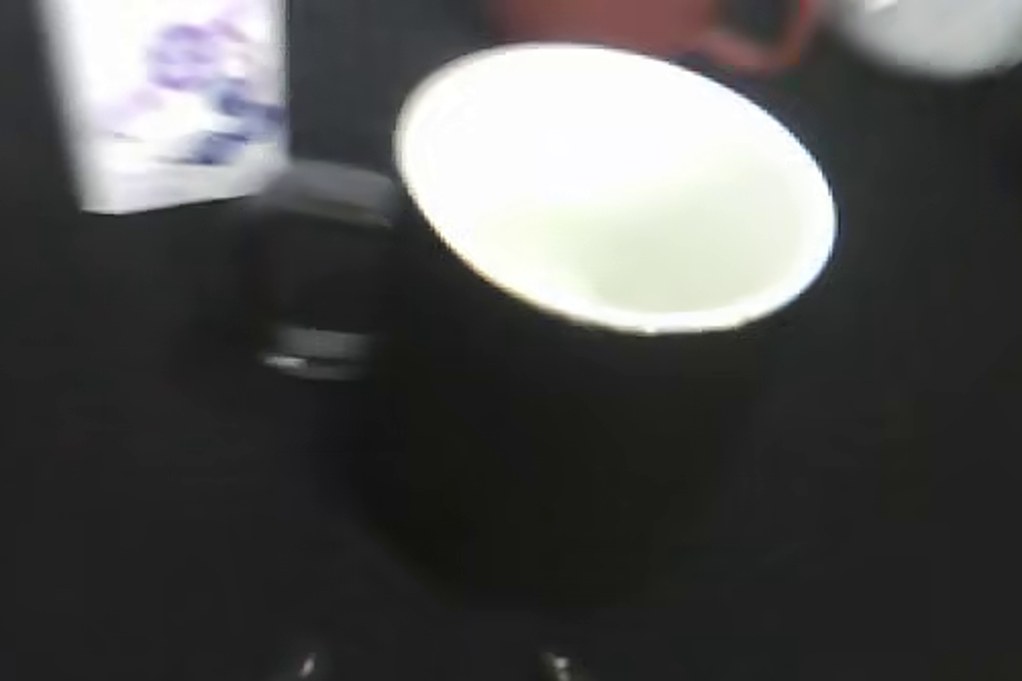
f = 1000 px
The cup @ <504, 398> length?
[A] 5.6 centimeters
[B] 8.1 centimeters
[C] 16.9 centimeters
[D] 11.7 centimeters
D
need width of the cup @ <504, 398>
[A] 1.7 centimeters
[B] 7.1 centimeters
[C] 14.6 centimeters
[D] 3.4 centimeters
B
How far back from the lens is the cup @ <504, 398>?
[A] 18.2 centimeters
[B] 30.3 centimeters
A
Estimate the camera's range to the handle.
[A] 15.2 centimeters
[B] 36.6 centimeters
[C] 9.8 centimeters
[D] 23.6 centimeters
B
